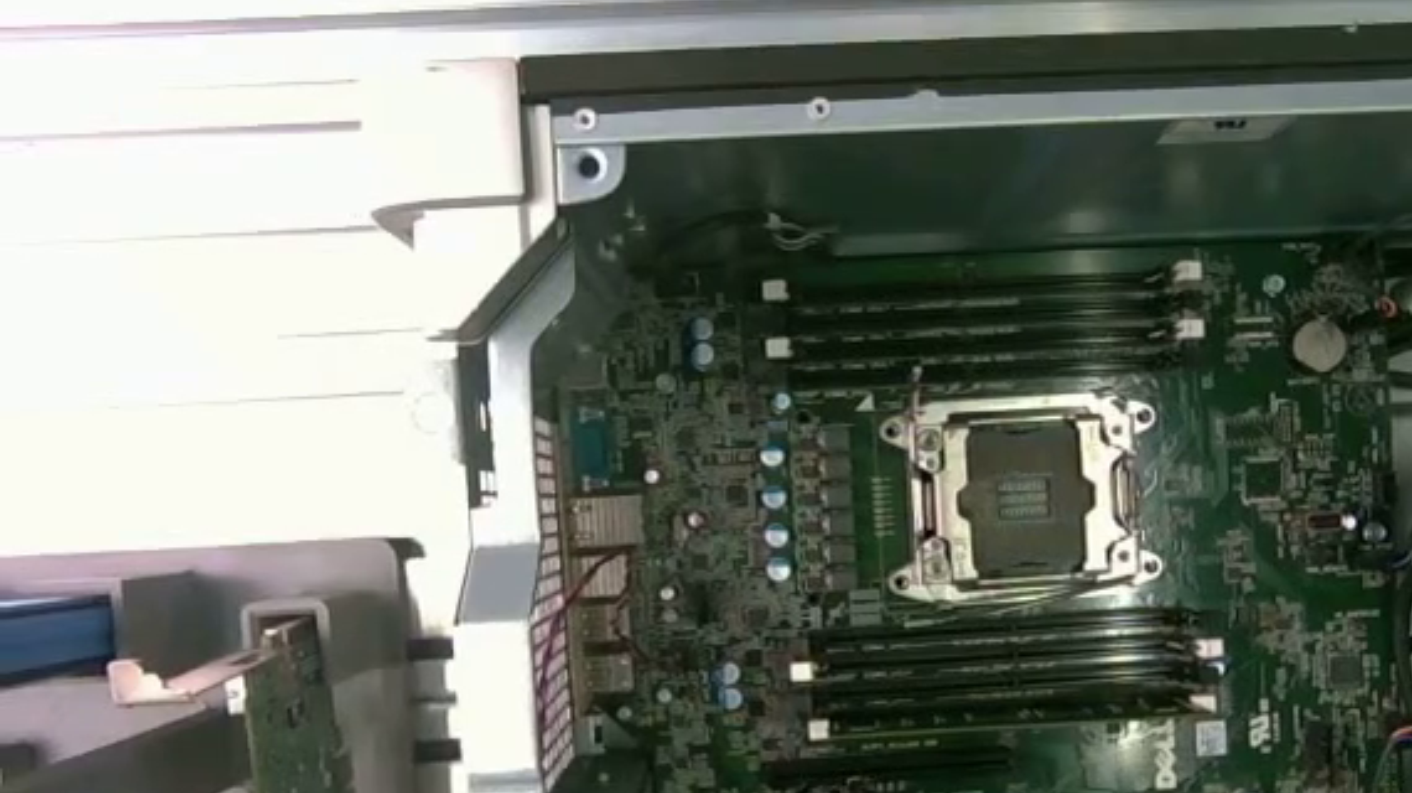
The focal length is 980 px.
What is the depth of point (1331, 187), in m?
0.302
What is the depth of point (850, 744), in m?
0.360
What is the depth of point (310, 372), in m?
0.370
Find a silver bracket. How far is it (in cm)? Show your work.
Position in the image: (187, 680)
Endpoints: (110, 684), (241, 674)
Apparent size = sqrt((241 - 110)**2 + (684 - 674)**2) = 131 px
Actual size ~ 3.6 cm
Depth = focal length * actual size / apparent size = 980 * 3.6 / 131 = 26.9 cm
